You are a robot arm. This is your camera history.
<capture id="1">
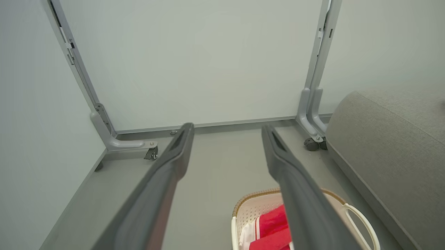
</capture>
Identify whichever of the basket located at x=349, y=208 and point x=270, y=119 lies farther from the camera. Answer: point x=270, y=119
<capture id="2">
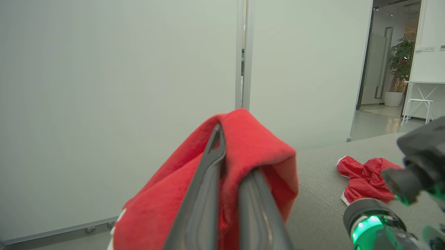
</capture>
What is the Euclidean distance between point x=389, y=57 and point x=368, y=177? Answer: 521.9 cm
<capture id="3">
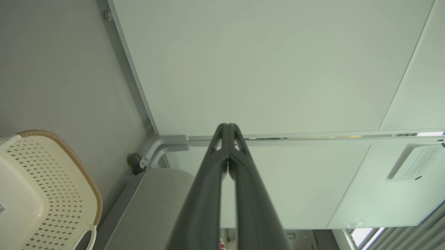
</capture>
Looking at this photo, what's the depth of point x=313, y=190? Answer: 111.5 cm
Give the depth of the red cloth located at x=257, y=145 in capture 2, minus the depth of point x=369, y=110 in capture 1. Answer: -42.4 cm
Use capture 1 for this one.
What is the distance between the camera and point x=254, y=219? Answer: 47.9 cm
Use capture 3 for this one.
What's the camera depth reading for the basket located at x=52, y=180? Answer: 39.4 cm
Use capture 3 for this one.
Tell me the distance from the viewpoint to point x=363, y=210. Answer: 122.0 cm
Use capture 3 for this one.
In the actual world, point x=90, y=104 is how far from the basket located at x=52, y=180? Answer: 28.3 cm
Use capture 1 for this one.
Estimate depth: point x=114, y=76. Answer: 68.9 cm
